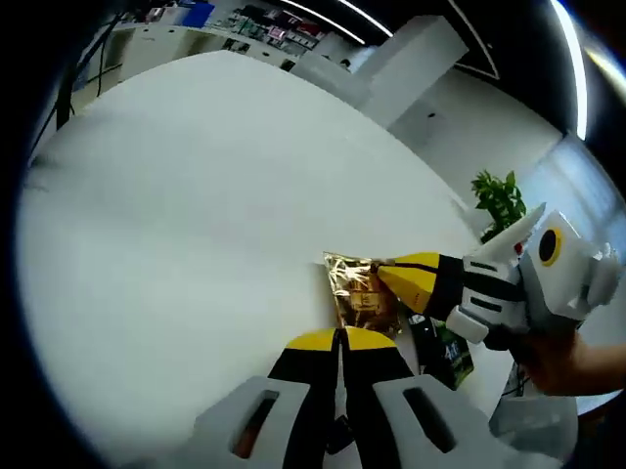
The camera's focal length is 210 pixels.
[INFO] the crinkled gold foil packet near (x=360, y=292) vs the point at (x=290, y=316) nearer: The point at (x=290, y=316).
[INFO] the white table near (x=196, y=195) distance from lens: 12 cm.
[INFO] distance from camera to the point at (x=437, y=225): 43 cm.
